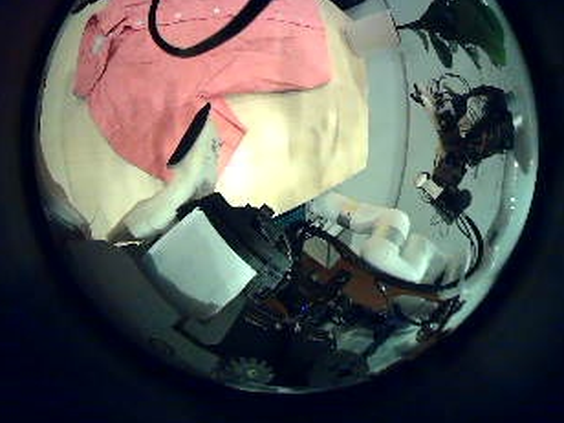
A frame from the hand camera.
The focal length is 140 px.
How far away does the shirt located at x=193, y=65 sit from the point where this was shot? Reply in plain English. The depth at the shirt located at x=193, y=65 is 9.9 cm.
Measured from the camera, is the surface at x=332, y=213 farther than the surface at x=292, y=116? Yes
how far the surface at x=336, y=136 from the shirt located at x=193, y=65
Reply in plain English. The vector from the surface at x=336, y=136 to the shirt located at x=193, y=65 has a length of 43.2 cm.
